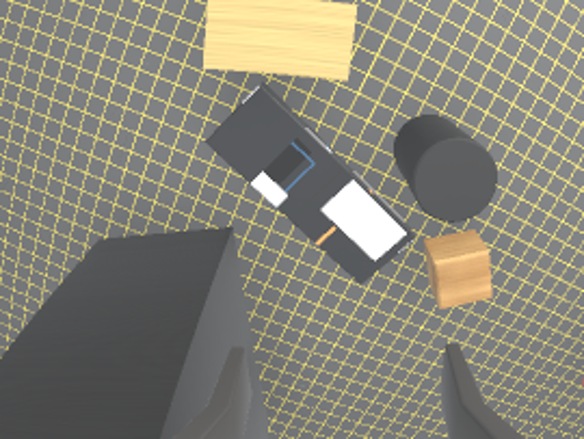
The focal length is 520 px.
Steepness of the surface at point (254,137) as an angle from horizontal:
0 degrees
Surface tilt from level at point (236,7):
0 degrees
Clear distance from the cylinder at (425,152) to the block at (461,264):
3 cm
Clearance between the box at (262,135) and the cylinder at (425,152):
2 cm
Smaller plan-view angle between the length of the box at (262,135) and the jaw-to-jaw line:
47 degrees
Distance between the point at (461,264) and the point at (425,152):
8 cm
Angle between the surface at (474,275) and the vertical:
90 degrees
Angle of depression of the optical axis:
68 degrees
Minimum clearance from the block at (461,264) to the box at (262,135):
1 cm
